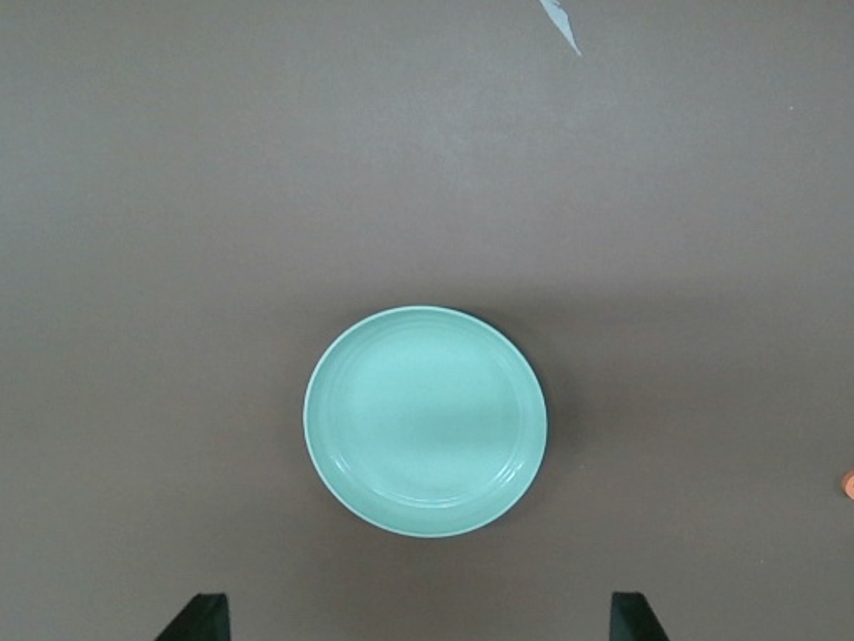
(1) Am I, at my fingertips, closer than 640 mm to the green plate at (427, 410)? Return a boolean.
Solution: True
